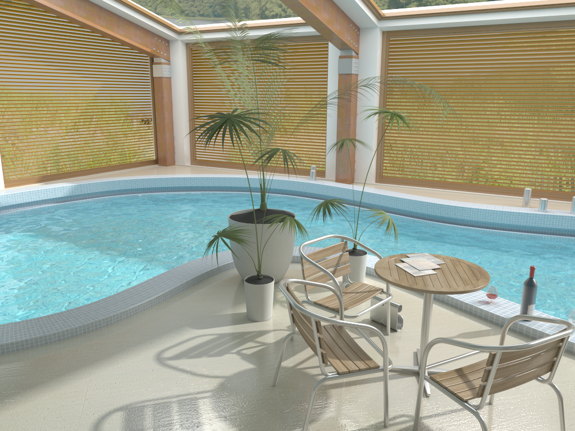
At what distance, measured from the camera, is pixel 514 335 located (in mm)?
3829

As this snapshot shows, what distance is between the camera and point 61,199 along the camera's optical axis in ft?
31.4

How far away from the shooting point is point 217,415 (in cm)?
286

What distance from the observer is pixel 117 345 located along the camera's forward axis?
364 cm

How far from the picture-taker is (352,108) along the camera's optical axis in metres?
9.89

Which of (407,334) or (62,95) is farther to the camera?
(62,95)

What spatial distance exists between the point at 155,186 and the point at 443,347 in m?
8.05

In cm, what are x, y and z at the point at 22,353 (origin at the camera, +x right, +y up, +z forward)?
(-187, -98, 352)

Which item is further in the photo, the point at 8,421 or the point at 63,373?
the point at 63,373

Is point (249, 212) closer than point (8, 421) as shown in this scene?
No

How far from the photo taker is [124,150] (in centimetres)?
1717

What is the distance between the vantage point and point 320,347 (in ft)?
8.48

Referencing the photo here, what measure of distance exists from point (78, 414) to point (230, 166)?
31.8 ft

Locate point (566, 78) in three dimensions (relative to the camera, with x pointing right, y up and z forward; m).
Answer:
(4.80, 2.35, 8.55)

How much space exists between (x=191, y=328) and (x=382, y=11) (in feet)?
24.7

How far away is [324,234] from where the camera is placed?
753 cm

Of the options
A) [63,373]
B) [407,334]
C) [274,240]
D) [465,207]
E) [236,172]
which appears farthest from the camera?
[236,172]

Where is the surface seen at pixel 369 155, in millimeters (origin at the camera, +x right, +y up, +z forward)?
(1665, 1230, 10150)

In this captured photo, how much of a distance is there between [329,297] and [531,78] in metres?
7.21

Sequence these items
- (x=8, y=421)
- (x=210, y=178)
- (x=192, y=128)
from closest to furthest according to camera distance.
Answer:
(x=8, y=421)
(x=210, y=178)
(x=192, y=128)

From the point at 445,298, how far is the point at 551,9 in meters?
6.19

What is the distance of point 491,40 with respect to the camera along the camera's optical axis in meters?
9.05

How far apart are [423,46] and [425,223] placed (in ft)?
12.2
